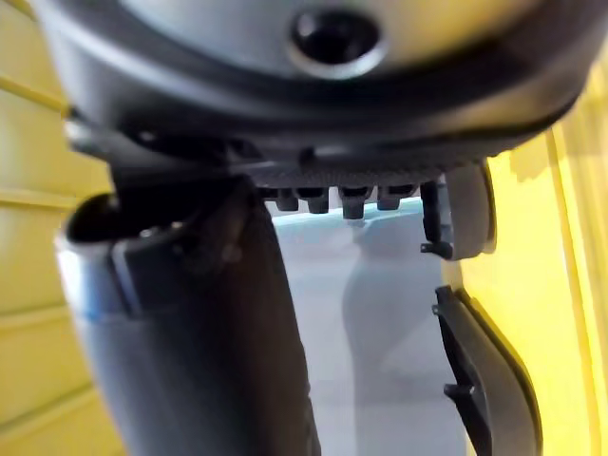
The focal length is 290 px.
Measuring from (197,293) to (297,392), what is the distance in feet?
0.162

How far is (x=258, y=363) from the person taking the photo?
67 millimetres

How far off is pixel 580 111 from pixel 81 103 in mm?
194

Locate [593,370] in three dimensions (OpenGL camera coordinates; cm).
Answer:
(14.2, -6.9, -14.0)

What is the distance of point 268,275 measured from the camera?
69mm

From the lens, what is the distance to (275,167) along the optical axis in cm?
6.0

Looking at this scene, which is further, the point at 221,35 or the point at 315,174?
the point at 315,174

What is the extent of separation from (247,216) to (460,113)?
0.045 m

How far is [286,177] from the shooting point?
6.5 cm

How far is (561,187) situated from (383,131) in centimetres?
14.2

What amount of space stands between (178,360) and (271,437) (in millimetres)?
33

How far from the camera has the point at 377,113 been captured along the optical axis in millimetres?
50

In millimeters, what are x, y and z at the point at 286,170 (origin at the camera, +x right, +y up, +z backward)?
(-5, 13, -61)

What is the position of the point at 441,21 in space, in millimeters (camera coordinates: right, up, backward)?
(19, 31, -41)

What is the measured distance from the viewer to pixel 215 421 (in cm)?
6.1

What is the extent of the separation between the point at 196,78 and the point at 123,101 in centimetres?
1.5

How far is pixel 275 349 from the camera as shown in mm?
73

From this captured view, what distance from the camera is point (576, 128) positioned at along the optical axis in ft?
0.446

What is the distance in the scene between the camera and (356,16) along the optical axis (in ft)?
0.137
